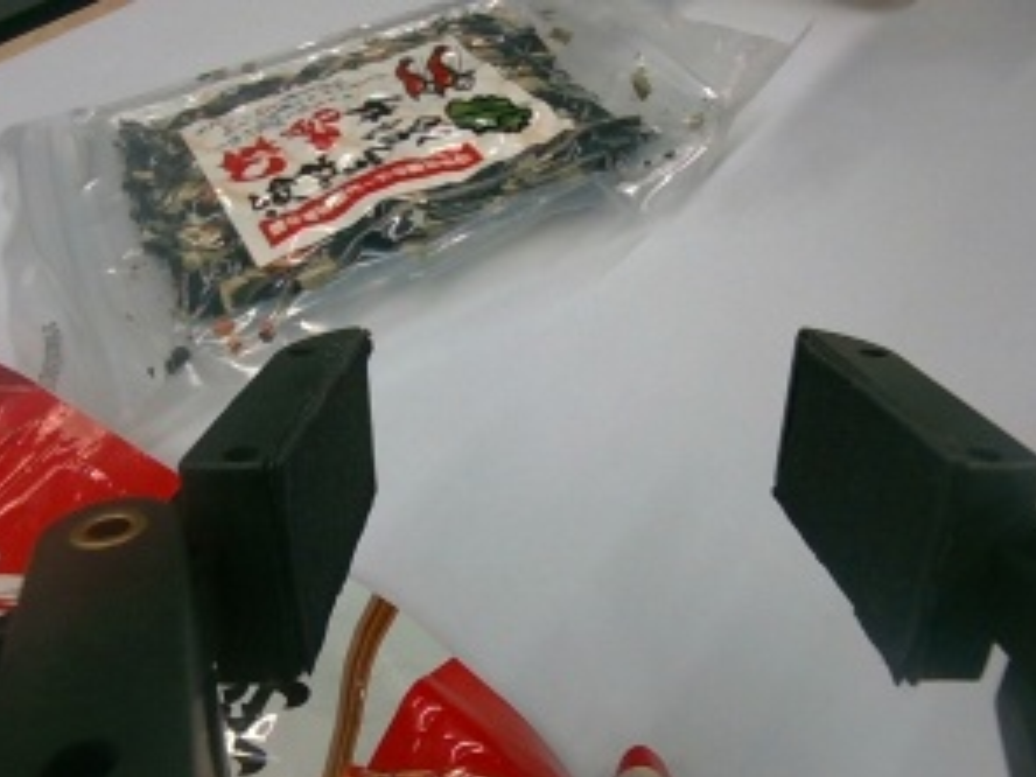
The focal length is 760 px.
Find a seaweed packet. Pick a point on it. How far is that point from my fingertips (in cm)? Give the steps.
Where the fingertips would meet: at (565, 387), depth ≈ 10.8 cm
Seaweed packet: at (257, 194), depth ≈ 25.7 cm
Forward = object depth - fingertip depth = 25.7 - 10.8 = 14.9 cm
Right of the fingertips ≈ -9.8 cm
Down from the fingertips ≈ -7.2 cm
Distance = sqrt(forward^2 + right^2 + down^2) = sqrt(14.9^2 + (-9.8)^2 + (-7.2)^2) = 19.2 cm
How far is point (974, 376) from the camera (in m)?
0.207
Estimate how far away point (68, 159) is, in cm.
28.8
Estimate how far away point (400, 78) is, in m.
0.301
